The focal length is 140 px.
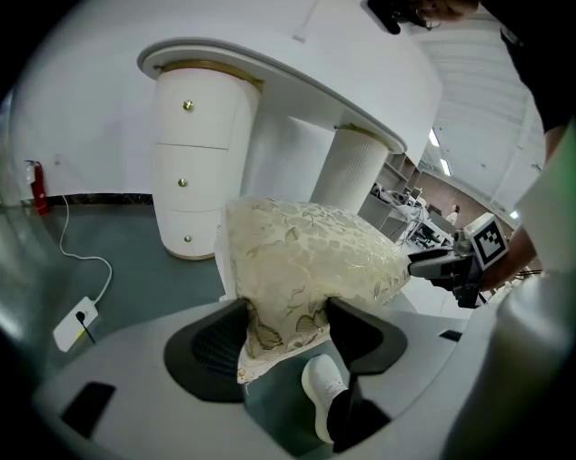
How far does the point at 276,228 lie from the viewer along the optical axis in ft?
0.419

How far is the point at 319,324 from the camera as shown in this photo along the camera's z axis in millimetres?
88

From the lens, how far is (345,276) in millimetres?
109

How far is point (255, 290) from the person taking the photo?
0.090 metres

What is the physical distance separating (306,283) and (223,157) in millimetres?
424

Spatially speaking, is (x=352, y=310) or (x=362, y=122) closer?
(x=352, y=310)

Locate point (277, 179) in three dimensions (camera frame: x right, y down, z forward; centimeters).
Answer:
(-7.6, -36.7, 95.0)

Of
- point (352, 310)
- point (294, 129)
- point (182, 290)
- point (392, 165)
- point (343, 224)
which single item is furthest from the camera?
point (392, 165)

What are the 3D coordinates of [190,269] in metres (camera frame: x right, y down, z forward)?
(-0.372, 0.148, 0.448)

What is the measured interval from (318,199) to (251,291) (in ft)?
2.168

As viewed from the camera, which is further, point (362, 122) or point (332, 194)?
point (332, 194)

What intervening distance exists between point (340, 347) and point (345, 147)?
0.662 m

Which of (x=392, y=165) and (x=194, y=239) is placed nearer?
(x=194, y=239)

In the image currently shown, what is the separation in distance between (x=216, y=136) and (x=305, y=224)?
37.1 centimetres

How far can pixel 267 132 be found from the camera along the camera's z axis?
2.389ft

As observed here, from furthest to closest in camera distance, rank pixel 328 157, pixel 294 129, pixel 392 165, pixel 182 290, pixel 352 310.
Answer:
pixel 392 165 → pixel 294 129 → pixel 328 157 → pixel 182 290 → pixel 352 310

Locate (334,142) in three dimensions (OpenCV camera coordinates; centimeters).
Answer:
(21.8, -41.2, 56.2)

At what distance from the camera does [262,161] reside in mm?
833

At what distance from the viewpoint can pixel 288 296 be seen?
0.292 ft

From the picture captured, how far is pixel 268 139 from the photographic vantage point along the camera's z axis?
759 mm

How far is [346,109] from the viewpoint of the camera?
346 mm

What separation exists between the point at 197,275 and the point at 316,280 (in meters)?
0.507
